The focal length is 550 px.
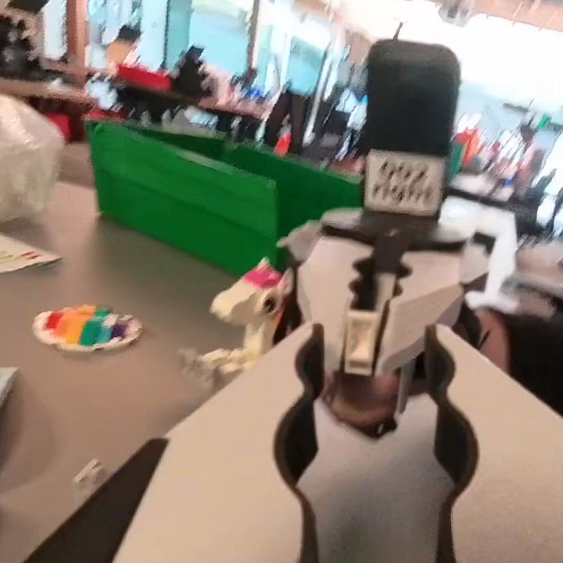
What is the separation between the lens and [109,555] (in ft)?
0.239

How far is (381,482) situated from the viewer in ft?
0.935

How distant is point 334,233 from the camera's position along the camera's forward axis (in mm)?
266

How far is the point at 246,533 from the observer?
0.074 metres

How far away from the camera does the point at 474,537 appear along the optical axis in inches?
2.65

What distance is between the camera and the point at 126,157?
65.8 cm

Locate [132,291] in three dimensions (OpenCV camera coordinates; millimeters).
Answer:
(-121, 17, 506)

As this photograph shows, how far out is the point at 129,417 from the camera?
0.316 m

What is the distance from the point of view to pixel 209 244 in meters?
0.606

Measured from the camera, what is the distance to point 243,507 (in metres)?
0.078
